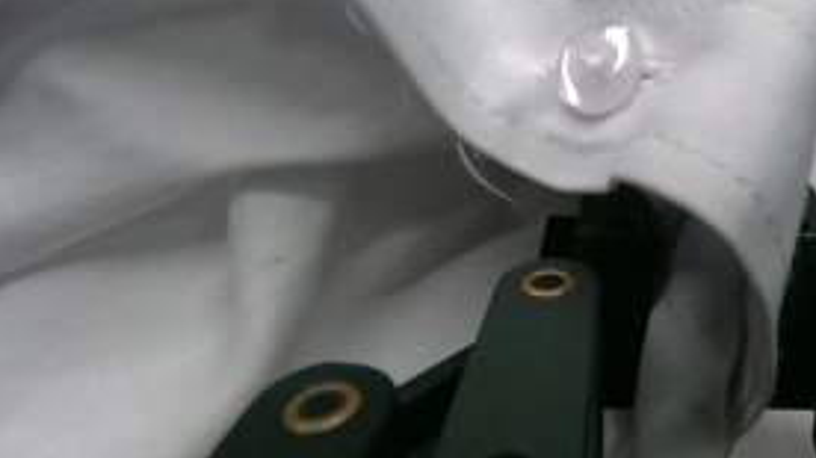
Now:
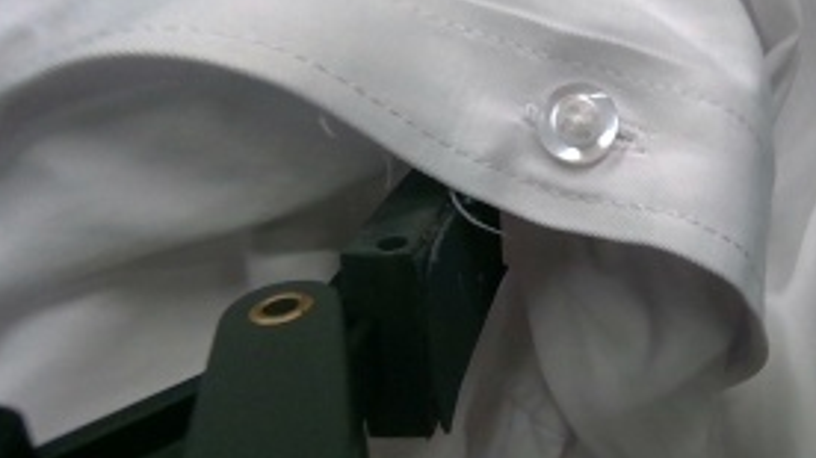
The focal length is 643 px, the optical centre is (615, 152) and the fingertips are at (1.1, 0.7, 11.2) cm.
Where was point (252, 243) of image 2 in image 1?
[239, 190]
